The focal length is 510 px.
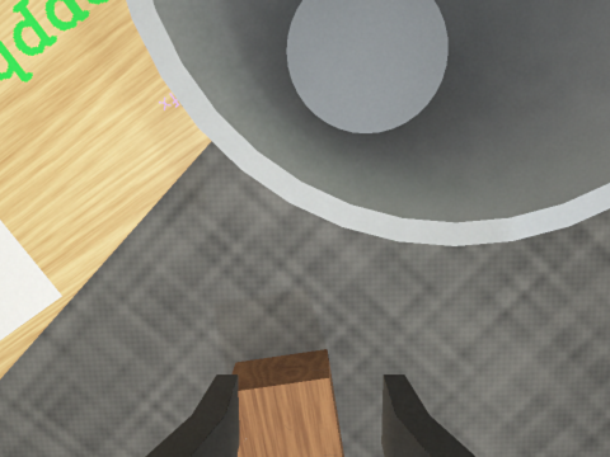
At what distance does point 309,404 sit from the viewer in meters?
0.164

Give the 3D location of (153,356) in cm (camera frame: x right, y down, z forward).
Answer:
(-5.6, 4.7, 18.6)

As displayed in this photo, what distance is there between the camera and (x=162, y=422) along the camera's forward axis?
19.0cm

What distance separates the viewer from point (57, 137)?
0.571ft

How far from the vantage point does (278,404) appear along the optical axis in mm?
164

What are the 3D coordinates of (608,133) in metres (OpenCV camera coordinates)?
(0.044, -0.014, 0.073)

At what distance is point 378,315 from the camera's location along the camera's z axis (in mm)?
182

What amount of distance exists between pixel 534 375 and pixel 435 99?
107 millimetres

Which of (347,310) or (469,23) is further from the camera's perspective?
(347,310)

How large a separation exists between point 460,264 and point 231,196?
0.276ft

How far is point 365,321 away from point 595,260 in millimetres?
84

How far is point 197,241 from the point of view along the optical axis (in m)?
0.178

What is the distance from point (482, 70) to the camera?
0.135m

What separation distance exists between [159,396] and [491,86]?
0.154m

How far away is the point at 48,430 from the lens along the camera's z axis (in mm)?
192

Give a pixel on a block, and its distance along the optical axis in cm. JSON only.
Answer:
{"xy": [287, 406], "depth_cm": 16.4}

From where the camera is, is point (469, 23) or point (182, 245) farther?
point (182, 245)

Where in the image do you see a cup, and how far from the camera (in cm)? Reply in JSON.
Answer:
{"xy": [444, 104], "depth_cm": 15.0}
